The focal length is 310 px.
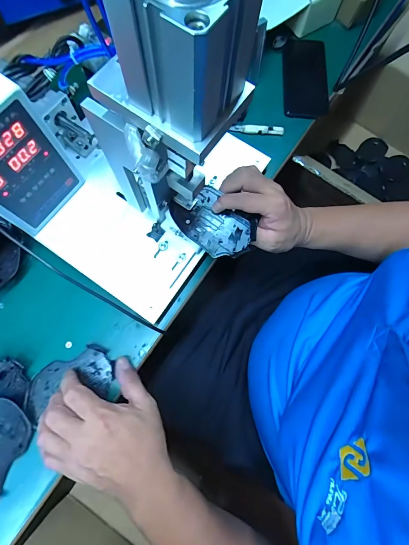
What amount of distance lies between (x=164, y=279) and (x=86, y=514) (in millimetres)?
347

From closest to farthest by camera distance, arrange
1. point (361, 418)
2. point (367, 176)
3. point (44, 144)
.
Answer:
point (361, 418) → point (44, 144) → point (367, 176)

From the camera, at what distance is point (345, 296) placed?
382mm

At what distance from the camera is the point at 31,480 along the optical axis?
397mm

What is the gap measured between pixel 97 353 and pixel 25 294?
0.435 ft

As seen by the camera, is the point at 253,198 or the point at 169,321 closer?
the point at 253,198

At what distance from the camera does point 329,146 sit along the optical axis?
92.6 centimetres

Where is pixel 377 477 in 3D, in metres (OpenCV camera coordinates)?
(0.112, 0.131, 0.211)

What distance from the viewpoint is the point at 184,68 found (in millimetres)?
145

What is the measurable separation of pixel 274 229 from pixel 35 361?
35.9 centimetres

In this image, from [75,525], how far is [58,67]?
0.60 metres

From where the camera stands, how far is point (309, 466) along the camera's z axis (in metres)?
0.27

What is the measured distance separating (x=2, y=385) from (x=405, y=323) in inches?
17.62

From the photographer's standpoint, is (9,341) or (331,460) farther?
(9,341)

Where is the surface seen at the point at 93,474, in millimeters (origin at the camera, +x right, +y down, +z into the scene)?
(-117, 211, 346)

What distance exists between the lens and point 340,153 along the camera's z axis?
2.991 ft

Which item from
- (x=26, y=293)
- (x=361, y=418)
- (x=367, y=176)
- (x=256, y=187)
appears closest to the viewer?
(x=361, y=418)

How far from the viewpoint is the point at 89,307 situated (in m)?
0.43

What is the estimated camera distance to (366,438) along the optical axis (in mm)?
229

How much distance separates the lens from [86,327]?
42.8 centimetres

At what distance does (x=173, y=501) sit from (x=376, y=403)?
23.6cm

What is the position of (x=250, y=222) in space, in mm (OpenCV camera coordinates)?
(59, -67, 391)
